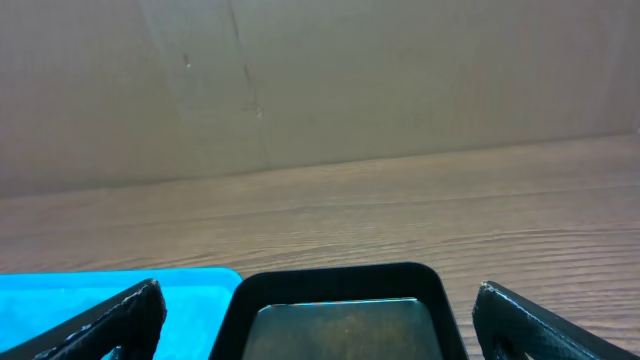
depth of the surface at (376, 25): 51.6cm
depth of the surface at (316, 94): 57.6cm
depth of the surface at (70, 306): 37.6cm
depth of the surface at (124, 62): 57.9cm
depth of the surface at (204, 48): 55.6cm
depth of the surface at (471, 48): 51.8cm
